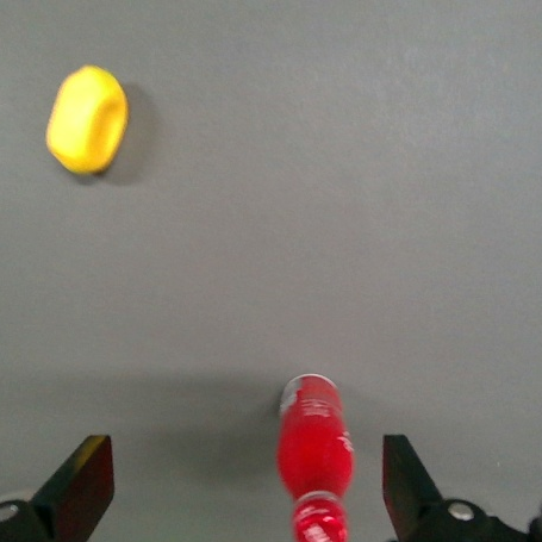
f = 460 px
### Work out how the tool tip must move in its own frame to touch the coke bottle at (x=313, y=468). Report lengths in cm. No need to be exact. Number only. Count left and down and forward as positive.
-3, 6, 10

